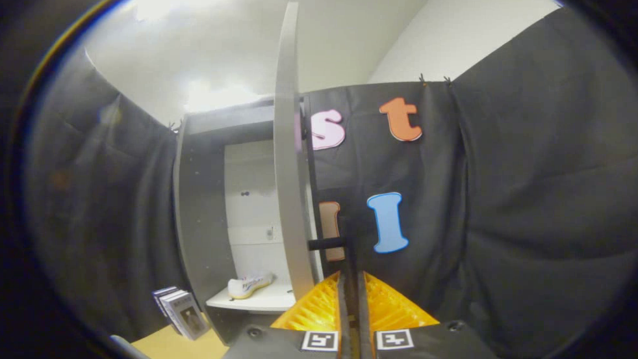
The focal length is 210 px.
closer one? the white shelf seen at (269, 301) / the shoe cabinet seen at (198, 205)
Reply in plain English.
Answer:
Of the white shelf seen at (269, 301) and the shoe cabinet seen at (198, 205), the lower depth value goes to the white shelf.
